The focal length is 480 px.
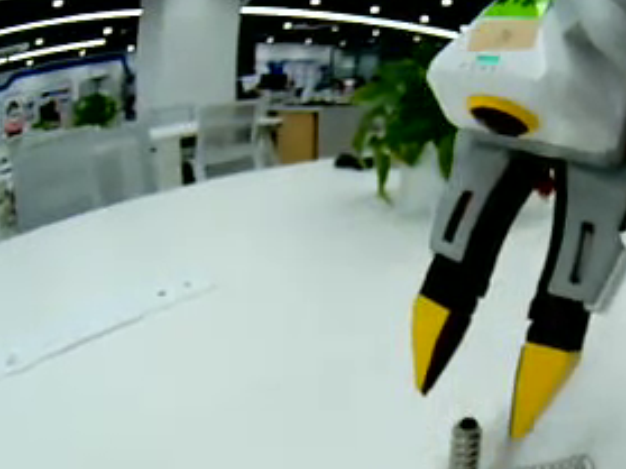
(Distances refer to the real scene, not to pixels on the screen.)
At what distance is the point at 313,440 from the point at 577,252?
0.206 metres

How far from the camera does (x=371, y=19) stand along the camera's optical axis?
249.63 inches

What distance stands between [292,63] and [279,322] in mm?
6171

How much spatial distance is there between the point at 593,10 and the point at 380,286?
0.415m

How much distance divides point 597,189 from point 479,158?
0.060m

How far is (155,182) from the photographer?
1421 mm

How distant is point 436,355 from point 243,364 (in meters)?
0.209

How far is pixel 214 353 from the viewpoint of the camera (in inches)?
16.02

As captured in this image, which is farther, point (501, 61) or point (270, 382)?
point (270, 382)

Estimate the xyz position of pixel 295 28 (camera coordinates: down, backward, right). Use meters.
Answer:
(-2.769, -6.082, -0.424)

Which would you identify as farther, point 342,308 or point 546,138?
point 342,308

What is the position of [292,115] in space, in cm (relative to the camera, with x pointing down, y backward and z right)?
(-119.3, -475.9, -25.5)

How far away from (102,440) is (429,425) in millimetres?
240

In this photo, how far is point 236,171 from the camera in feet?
10.238

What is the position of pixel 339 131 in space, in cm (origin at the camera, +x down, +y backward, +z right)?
(-103.2, -474.3, 23.0)

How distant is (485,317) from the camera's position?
42.6cm

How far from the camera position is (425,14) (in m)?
6.093

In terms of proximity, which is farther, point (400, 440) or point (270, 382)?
point (270, 382)

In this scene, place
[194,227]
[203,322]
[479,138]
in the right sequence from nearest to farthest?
[479,138] → [203,322] → [194,227]

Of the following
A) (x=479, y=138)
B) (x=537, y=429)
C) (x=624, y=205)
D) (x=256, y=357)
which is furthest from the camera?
(x=256, y=357)

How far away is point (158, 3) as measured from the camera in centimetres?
505.1

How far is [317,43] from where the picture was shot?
244.35 inches

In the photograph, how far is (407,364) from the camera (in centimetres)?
36.5
